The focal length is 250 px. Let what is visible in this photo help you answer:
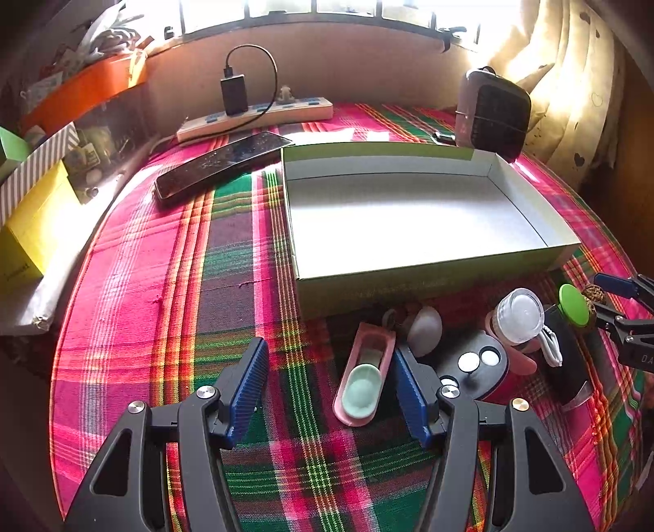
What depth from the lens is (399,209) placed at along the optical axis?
0.191 m

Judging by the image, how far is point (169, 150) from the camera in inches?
12.15

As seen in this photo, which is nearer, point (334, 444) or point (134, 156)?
point (334, 444)

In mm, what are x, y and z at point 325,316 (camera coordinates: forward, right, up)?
(134, -1, -20)

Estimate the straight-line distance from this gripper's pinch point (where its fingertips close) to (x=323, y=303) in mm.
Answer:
23

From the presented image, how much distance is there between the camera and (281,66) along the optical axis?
37.5 cm

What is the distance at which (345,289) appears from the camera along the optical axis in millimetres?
117

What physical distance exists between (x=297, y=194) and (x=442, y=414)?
0.609 feet

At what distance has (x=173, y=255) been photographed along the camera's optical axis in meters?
0.165

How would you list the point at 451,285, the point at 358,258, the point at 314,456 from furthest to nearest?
the point at 358,258 > the point at 451,285 > the point at 314,456

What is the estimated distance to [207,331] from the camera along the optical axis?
0.424ft

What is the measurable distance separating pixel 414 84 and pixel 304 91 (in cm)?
25.4

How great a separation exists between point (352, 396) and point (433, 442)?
41 mm

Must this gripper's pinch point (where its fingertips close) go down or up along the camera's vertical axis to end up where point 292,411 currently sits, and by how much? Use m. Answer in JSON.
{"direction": "down", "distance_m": 0.028}

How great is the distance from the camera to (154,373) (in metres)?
0.111

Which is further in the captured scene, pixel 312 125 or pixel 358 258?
pixel 312 125

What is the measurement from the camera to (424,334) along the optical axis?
10.6 centimetres

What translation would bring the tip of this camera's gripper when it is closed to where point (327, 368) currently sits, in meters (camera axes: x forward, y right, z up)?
(-0.012, 0.001, -0.009)

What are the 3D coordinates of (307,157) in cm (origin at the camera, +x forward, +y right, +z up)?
(20.3, -1.7, 10.5)

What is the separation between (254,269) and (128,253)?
128mm

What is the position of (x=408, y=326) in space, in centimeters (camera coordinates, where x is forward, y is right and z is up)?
(11.1, 3.8, -2.2)

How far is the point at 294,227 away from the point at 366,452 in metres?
0.147

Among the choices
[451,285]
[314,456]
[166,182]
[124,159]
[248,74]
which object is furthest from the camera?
[248,74]

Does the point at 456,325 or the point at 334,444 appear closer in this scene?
the point at 334,444

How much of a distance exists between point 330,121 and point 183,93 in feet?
1.137

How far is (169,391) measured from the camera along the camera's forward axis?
10.6 centimetres

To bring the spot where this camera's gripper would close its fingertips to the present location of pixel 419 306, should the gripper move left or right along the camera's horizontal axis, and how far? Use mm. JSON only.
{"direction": "right", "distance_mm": 53}
